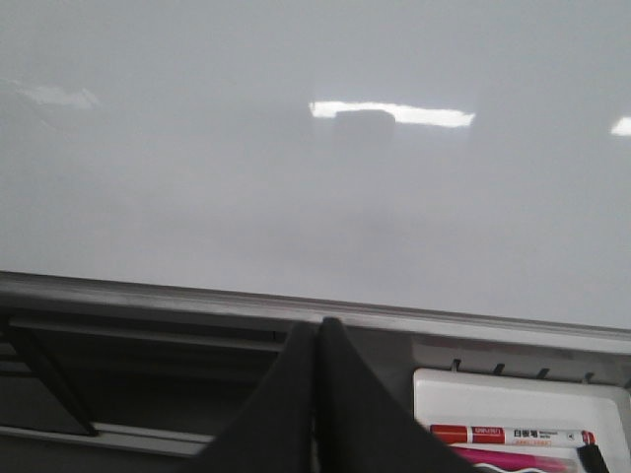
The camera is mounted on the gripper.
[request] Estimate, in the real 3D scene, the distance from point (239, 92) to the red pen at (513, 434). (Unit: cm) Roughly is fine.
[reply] 37 cm
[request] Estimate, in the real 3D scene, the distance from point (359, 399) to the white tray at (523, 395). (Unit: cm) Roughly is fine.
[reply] 44 cm
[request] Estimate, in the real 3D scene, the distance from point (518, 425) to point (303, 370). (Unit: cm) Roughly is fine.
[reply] 43 cm
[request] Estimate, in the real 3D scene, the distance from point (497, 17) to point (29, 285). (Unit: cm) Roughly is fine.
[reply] 38 cm
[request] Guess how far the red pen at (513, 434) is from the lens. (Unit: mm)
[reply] 431 mm
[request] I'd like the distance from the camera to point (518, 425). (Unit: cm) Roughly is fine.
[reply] 44 cm
